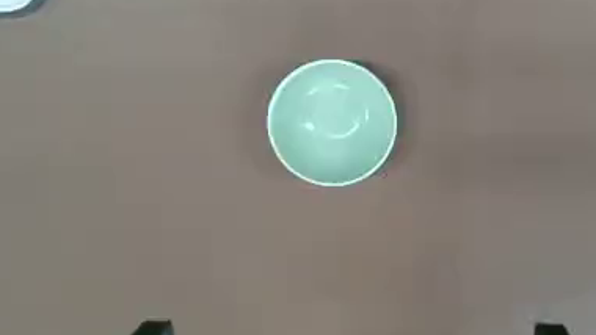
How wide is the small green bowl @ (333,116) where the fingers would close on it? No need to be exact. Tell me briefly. That'd be about 12 centimetres.
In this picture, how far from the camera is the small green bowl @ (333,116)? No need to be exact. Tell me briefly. Maybe 60 centimetres.
